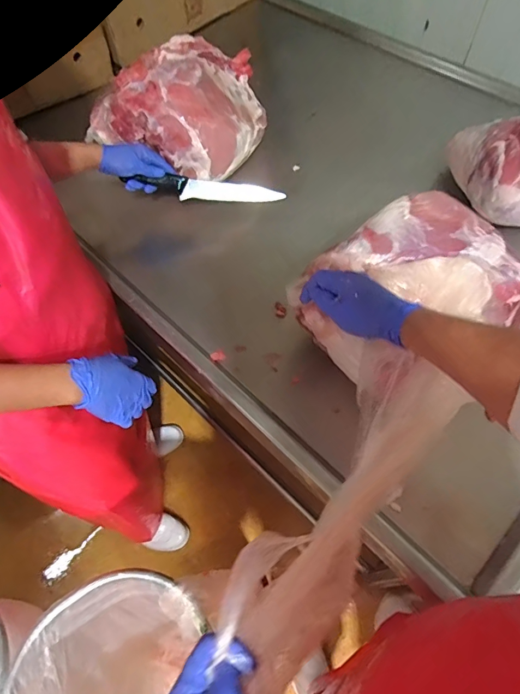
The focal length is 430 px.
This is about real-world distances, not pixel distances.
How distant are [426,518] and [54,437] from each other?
0.594 meters

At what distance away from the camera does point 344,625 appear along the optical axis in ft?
4.060

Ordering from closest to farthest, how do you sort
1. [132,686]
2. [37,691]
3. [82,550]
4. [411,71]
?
[37,691]
[132,686]
[411,71]
[82,550]

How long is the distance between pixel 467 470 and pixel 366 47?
4.168 ft

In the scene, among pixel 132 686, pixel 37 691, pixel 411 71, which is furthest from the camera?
pixel 411 71

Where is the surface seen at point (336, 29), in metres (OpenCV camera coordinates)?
(0.243, -1.009, 1.362)

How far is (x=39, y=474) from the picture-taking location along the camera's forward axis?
0.763 metres

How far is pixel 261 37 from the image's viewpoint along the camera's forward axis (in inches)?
56.98

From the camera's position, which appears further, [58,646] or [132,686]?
[132,686]

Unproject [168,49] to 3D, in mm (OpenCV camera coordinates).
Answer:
(-188, -608, 878)

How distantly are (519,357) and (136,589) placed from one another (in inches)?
26.01

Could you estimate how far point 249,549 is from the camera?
1.411ft

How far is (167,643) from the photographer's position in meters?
0.999

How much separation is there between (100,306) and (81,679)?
0.593 m

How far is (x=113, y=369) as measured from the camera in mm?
594

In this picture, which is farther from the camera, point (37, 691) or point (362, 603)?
point (362, 603)

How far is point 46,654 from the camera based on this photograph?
0.615m

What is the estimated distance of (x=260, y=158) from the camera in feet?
3.356

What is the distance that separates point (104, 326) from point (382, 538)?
0.562 metres

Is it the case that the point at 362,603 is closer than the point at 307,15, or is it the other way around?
the point at 362,603

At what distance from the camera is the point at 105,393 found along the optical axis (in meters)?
0.583

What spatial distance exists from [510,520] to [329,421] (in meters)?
0.293

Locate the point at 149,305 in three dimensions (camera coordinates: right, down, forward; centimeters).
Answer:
(-21.3, -8.0, 82.4)
